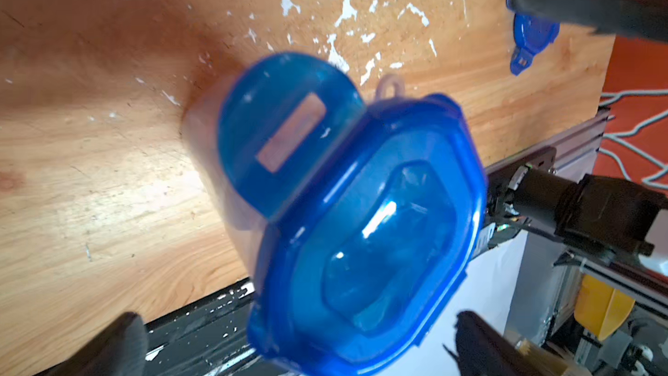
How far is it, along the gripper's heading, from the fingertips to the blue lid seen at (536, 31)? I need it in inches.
12.4in
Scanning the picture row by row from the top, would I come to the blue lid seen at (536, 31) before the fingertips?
yes
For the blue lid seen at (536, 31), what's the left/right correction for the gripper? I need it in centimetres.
right 27.2cm
